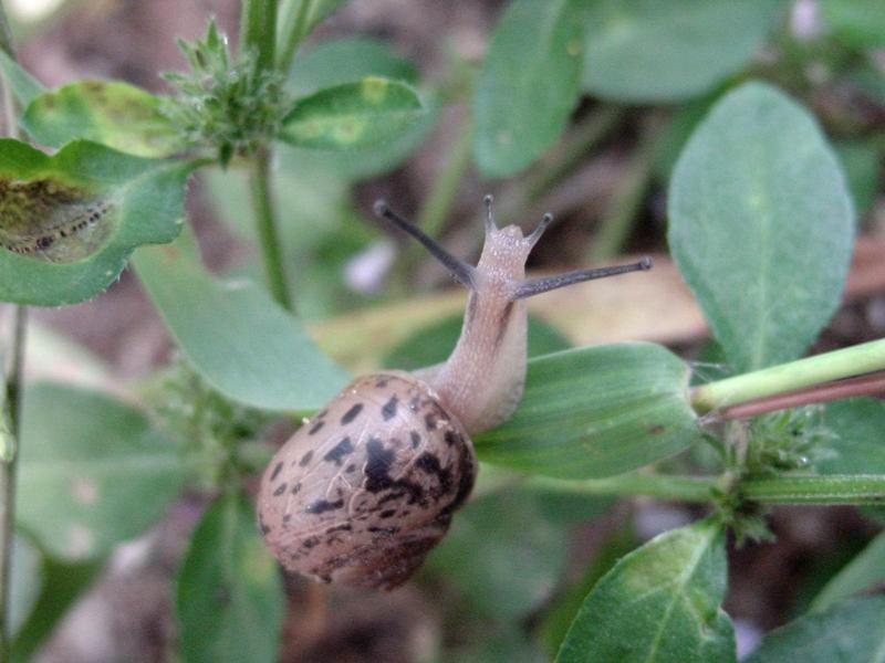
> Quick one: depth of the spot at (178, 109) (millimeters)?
approximately 85 millimeters
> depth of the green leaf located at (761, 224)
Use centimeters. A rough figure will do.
approximately 9 centimeters
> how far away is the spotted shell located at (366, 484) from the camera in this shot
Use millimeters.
approximately 80 millimeters
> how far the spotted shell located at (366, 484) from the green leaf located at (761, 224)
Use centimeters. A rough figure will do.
approximately 3 centimeters
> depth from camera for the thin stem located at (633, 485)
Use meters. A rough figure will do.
approximately 0.09 meters
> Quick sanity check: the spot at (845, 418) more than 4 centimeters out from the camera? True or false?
true
